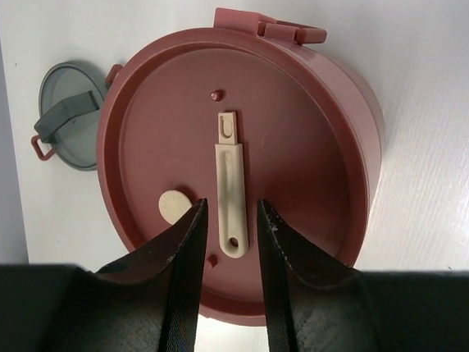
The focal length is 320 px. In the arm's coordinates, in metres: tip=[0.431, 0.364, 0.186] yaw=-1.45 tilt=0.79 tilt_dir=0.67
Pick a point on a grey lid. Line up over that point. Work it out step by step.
Grey lid: pixel (73, 89)
Going straight down, the gripper lands at: (235, 198)
Offset right in the picture ≈ -0.308 m
Offset up in the picture ≈ 0.045 m
Picture right, in the arm's axes = (cos(yaw), sin(yaw)) = (cos(-1.45), sin(-1.45)) = (0.121, -0.993)
Picture up, in the arm's axes = (-sin(yaw), cos(yaw)) = (0.993, 0.121)
Move = offset right × picture right + offset up × picture up = -0.308 × (0.121, -0.993) + 0.045 × (0.993, 0.121) = (0.007, 0.311) m
Goal = tip + move = (0.431, 0.364) + (0.007, 0.311) = (0.438, 0.675) m
Length of the move = √(0.007² + 0.311²) = 0.311 m
Already lined up (within 0.02 m)? 0.311 ≥ 0.02, so no
